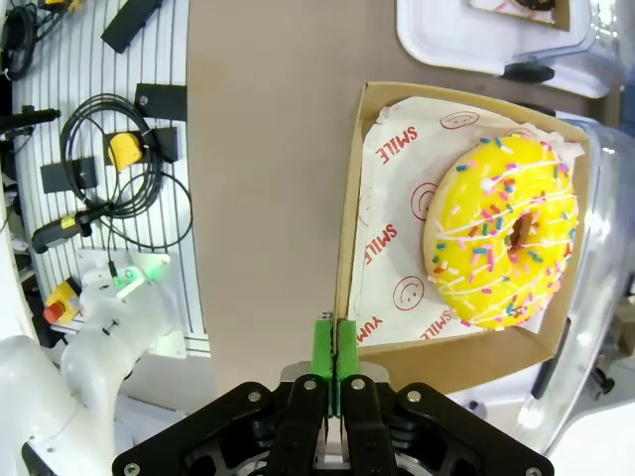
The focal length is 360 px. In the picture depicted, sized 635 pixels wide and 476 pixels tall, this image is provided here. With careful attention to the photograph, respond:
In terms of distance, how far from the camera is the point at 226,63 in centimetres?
39.0

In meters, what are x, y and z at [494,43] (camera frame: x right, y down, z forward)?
(0.207, -0.240, 0.341)

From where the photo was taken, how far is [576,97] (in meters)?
0.354

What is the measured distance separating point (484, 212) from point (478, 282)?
0.109 ft

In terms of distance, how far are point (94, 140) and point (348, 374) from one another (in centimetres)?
67.5

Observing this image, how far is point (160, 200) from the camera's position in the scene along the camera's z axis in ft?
2.022

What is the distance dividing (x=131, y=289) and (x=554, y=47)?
0.773 meters

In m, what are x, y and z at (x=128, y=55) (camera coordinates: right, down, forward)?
(-0.338, -0.341, 0.513)

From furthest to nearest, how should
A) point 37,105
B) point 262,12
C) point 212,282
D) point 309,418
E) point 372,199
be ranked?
point 37,105, point 212,282, point 262,12, point 372,199, point 309,418

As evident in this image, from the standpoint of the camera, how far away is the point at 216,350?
543mm

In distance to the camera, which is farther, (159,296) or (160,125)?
(159,296)

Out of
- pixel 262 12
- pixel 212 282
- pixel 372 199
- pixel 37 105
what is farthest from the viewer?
pixel 37 105

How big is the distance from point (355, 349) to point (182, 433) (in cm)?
7.0

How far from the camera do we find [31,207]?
62.3cm

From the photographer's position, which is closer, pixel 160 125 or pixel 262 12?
pixel 262 12

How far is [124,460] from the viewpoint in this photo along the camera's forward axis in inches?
2.77

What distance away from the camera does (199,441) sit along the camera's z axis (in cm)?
8.1

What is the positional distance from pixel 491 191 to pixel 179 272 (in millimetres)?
630

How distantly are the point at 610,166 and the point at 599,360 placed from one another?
3.817ft

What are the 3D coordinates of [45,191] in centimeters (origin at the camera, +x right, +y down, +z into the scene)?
(-58.0, -11.6, 60.1)

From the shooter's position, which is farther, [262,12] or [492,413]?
[492,413]

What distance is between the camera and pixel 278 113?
41.0 cm

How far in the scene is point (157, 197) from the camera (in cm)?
61.4
